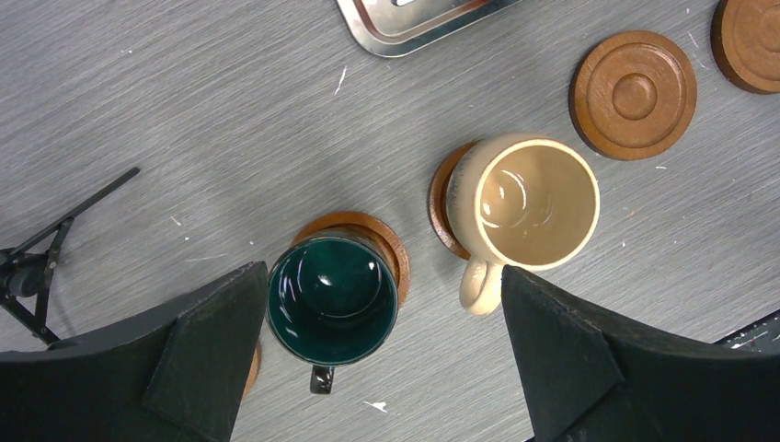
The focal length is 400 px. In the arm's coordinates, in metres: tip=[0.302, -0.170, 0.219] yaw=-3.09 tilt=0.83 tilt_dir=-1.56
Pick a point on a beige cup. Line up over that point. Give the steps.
Beige cup: at (523, 186)
Going straight down, the gripper lands at: (375, 235)
Gap right in the picture ≈ 0.125 m
Gap up in the picture ≈ 0.043 m
Picture right, in the arm's axes = (cos(yaw), sin(yaw)) = (cos(-3.09), sin(-3.09)) = (-0.999, -0.052)
Picture up, in the arm's axes = (-sin(yaw), cos(yaw)) = (0.052, -0.999)
Move = gap right × picture right + gap up × picture up = 0.125 × (-0.999, -0.052) + 0.043 × (0.052, -0.999) = (-0.123, -0.049) m
Goal = tip + move = (0.302, -0.170) + (-0.123, -0.049) = (0.179, -0.219) m
Distance to move = √((-0.123)² + (-0.049)²) = 0.132 m
Lined up to begin with (within 0.02 m)? 0.132 ≥ 0.02, so no
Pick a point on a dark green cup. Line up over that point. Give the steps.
Dark green cup: at (334, 289)
Going straight down, the gripper lands at: (375, 235)
Gap right in the picture ≈ -0.035 m
Gap up in the picture ≈ -0.047 m
Picture right, in the arm's axes = (cos(yaw), sin(yaw)) = (cos(-3.09), sin(-3.09)) = (-0.999, -0.052)
Picture up, in the arm's axes = (-sin(yaw), cos(yaw)) = (0.052, -0.999)
Move = gap right × picture right + gap up × picture up = -0.035 × (-0.999, -0.052) + (-0.047) × (0.052, -0.999) = (0.033, 0.049) m
Goal = tip + move = (0.302, -0.170) + (0.033, 0.049) = (0.335, -0.121) m
Distance to move = √(0.033² + 0.049²) = 0.059 m
Lined up to begin with (within 0.02 m)? 0.059 ≥ 0.02, so no
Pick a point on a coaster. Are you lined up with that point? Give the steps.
Coaster: at (632, 97)
Going straight down, the gripper lands at: (375, 235)
Gap right in the picture ≈ 0.225 m
Gap up in the picture ≈ 0.122 m
Picture right, in the arm's axes = (cos(yaw), sin(yaw)) = (cos(-3.09), sin(-3.09)) = (-0.999, -0.052)
Picture up, in the arm's axes = (-sin(yaw), cos(yaw)) = (0.052, -0.999)
Move = gap right × picture right + gap up × picture up = 0.225 × (-0.999, -0.052) + 0.122 × (0.052, -0.999) = (-0.218, -0.134) m
Goal = tip + move = (0.302, -0.170) + (-0.218, -0.134) = (0.084, -0.304) m
Distance to move = √((-0.218)² + (-0.134)²) = 0.256 m
Lined up (within 0.02 m)? 0.256 ≥ 0.02, so no
